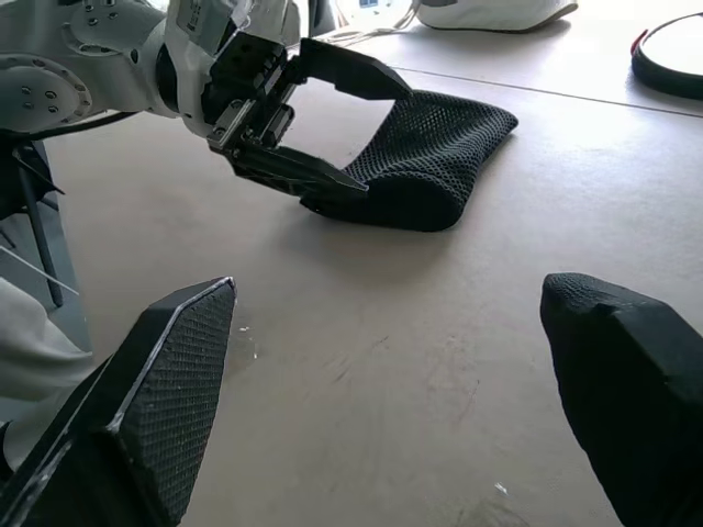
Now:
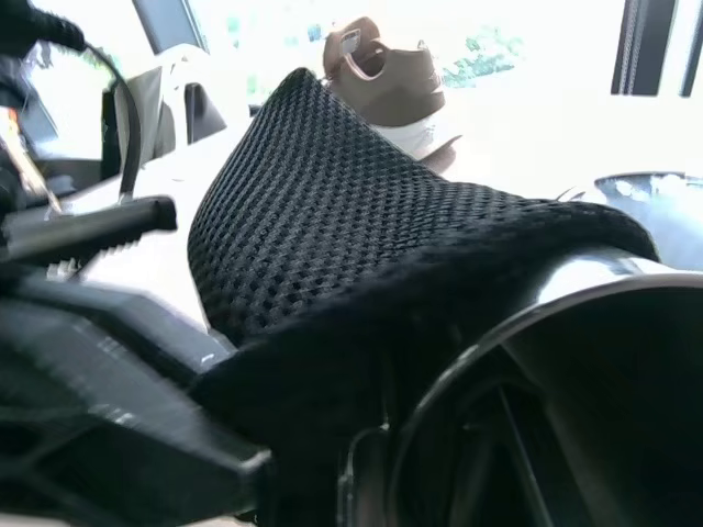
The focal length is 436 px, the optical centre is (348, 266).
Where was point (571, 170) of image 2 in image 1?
[664, 16]
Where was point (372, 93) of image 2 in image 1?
out of view
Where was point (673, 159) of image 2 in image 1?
out of view
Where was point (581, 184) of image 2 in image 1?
[671, 19]
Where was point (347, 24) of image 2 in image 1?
out of view
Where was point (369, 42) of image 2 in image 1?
out of view
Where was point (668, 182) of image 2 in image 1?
out of view
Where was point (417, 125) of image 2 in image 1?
out of view
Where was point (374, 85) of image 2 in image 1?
out of view
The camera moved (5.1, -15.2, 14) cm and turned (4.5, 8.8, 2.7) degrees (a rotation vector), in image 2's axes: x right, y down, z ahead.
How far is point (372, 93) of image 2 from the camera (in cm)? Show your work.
Same point in image 1: out of view, so can't triangulate
Estimated depth ≈ 40.6 cm
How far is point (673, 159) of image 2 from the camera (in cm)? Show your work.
Same point in image 1: out of view, so can't triangulate
Estimated depth ≈ 33.9 cm
